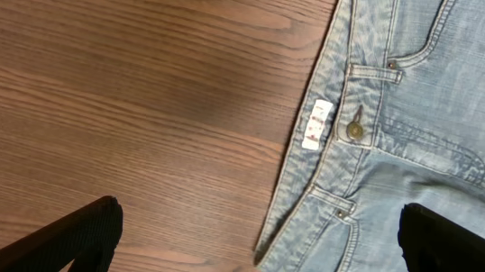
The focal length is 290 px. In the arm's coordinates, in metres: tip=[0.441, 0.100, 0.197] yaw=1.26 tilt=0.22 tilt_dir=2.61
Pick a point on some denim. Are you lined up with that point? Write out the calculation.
Denim: pixel (434, 58)
Spot straight below the gripper: (252, 95)
Offset right in the image ≈ 0.183 m
Offset up in the image ≈ 0.038 m
Image right, in the arm's axes = (cos(yaw), sin(yaw)) = (cos(1.26), sin(1.26)) = (0.306, 0.952)
Image up, in the arm's axes = (-sin(yaw), cos(yaw)) = (-0.952, 0.306)
Move = offset right × image right + offset up × image up = 0.183 × (0.306, 0.952) + 0.038 × (-0.952, 0.306) = (0.020, 0.186) m
Target = tip + move = (0.441, 0.100) + (0.020, 0.186) = (0.461, 0.286) m
Length of the move = √(0.020² + 0.186²) = 0.187 m
Lined up (within 0.02 m)? 0.187 ≥ 0.02, so no
